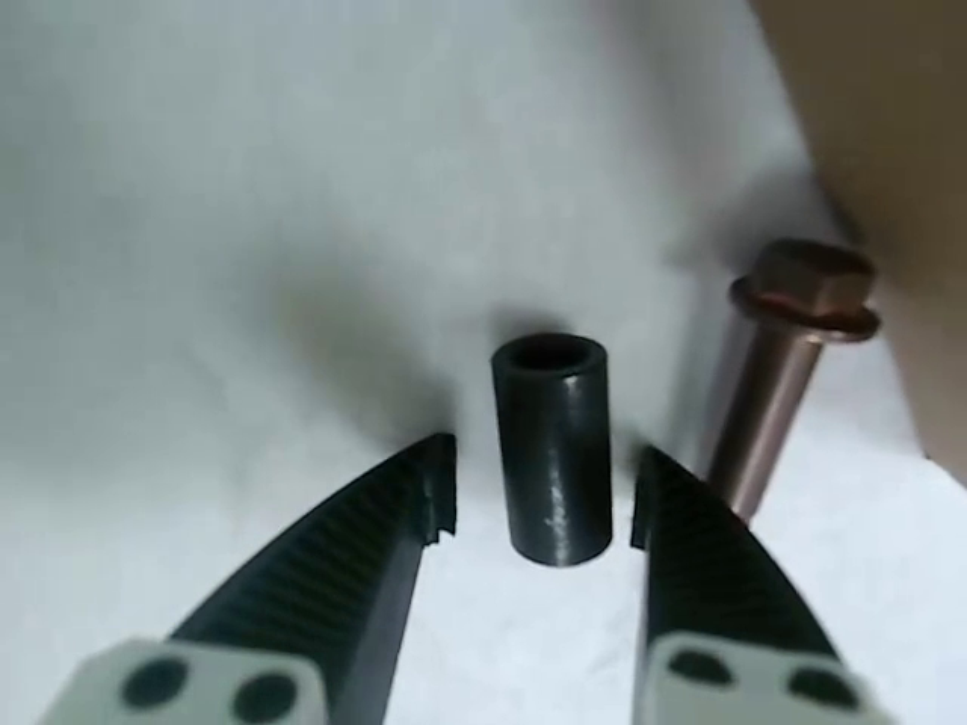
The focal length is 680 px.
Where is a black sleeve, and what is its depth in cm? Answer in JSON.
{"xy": [555, 449], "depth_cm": 11.3}
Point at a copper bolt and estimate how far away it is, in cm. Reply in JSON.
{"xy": [786, 363], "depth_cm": 10.8}
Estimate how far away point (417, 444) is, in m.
0.123
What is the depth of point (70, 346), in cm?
11.3
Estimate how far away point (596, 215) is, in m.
0.108
